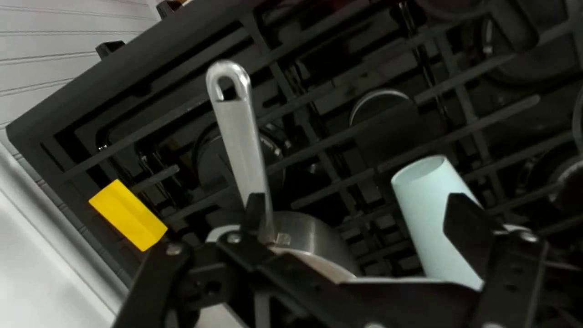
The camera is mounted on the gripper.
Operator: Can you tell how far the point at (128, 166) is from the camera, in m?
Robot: Maybe 0.387 m.
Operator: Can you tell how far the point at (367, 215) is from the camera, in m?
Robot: Maybe 0.375 m.
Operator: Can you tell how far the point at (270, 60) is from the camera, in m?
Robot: Maybe 0.319 m.
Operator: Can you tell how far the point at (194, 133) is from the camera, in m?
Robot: Maybe 0.370 m.
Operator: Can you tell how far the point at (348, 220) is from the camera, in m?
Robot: Maybe 0.382 m.
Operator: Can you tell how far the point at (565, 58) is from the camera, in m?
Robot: Maybe 0.306 m.
